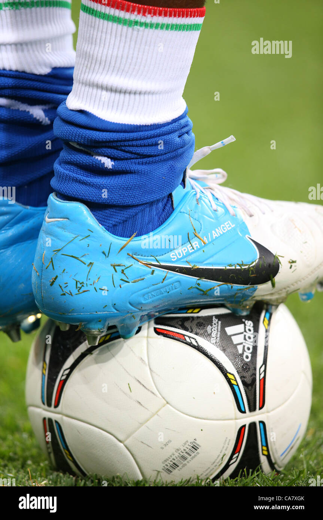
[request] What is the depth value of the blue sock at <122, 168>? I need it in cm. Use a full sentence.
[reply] The blue sock at <122, 168> sits 62.4 centimeters from the camera.
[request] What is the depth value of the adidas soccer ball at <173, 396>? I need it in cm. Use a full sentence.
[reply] The adidas soccer ball at <173, 396> sits 68.6 centimeters from the camera.
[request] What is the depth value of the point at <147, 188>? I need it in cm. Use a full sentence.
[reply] The point at <147, 188> sits 63.4 centimeters from the camera.
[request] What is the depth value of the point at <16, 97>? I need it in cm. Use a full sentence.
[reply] The point at <16, 97> sits 68.4 centimeters from the camera.
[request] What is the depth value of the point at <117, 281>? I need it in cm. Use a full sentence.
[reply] The point at <117, 281> sits 63.6 centimeters from the camera.
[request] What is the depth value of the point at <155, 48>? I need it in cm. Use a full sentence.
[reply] The point at <155, 48> sits 60.5 centimeters from the camera.
